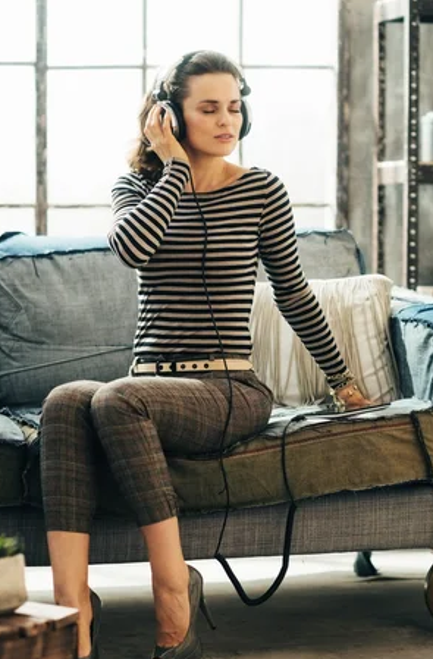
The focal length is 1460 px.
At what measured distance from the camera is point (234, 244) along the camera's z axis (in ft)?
10.6

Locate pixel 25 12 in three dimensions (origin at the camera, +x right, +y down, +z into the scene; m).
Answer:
(-0.62, -1.02, 4.72)

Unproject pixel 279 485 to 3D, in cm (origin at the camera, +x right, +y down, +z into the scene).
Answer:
(14, 34, 315)

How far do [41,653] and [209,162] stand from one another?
1313mm

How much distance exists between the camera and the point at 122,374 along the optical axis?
3722 mm

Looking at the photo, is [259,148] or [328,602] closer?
[328,602]

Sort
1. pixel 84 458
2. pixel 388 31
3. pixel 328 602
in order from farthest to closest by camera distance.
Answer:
1. pixel 388 31
2. pixel 328 602
3. pixel 84 458

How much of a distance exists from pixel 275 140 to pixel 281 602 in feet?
5.94

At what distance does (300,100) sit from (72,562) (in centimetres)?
242

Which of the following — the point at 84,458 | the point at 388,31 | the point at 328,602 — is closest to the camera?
the point at 84,458

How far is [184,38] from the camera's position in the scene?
4.82 metres

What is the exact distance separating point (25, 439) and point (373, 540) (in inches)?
31.7

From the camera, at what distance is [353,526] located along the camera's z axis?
3242 mm

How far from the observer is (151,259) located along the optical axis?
322cm

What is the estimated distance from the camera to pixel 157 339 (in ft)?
10.5

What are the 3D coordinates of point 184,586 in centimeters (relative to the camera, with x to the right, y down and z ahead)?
(-7, 52, 295)

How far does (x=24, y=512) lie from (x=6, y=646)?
2.75ft

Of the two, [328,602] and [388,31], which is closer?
[328,602]

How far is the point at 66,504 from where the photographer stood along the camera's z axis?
2915 millimetres

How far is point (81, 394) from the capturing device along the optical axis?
2.98 m

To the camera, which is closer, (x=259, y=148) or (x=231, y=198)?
(x=231, y=198)

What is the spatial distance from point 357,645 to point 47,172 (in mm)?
2131

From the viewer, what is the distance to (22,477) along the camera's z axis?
3.10 metres
